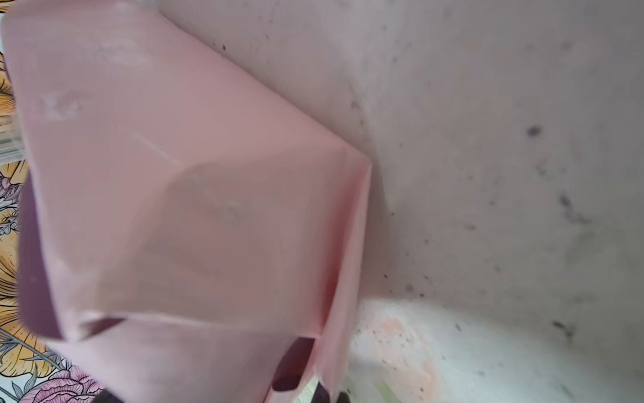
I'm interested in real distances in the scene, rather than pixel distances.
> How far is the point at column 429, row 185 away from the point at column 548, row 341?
1.7 in.
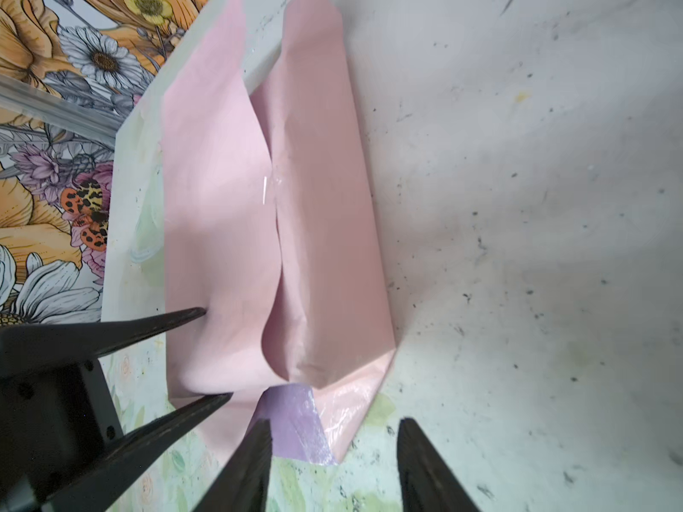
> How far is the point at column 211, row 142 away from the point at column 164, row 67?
17.9 in.
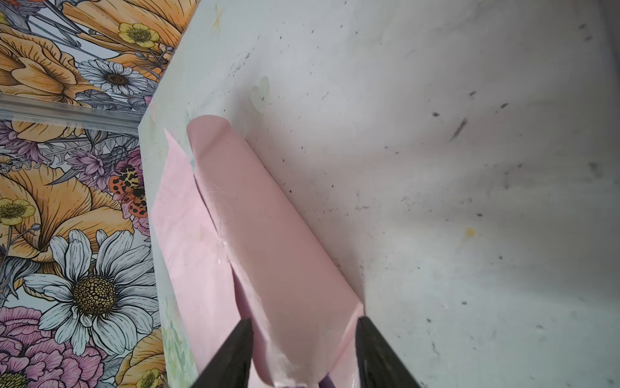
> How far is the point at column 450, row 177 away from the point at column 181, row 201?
7.5 in.
